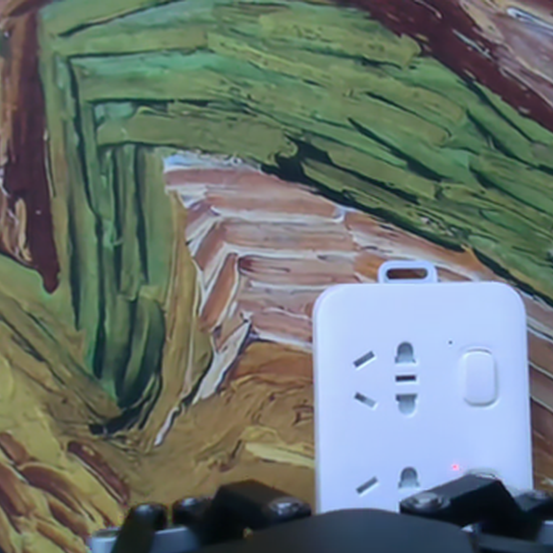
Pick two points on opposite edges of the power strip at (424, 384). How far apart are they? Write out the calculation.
True size ≈ 7.2 cm
Opposite edges: (314, 387), (527, 383)
Size in the image = √((527 - 314)² + (387 - 383)²) = 213 px
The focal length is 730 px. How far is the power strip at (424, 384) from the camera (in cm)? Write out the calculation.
Depth = focal length × true size / size in the image = 730 × 7.2 / 213 = 24.7 cm
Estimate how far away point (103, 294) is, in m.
0.255
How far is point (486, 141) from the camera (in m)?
0.275
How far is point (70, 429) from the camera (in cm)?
25.3
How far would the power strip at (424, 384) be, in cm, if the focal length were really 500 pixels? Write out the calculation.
Depth = focal length × true size / size in the image = 500 × 7.2 / 213 = 16.9 cm
